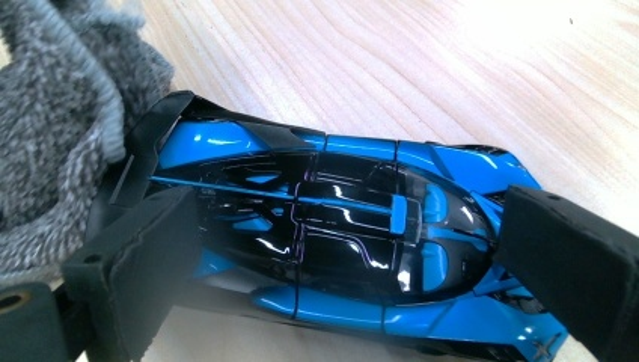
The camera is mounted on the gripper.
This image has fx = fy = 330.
How much distance separates the camera from point column 48, row 127? Report lengths in mm.
Answer: 99 mm
How much distance separates the camera from the grey cloth near column 51, row 113? Report lengths in mm.
Answer: 98 mm
How much distance separates the camera from point column 139, row 56? Report lengths in mm.
Answer: 111 mm
How much distance separates the camera from point column 382, row 242? Report lengths in mm.
Answer: 89 mm
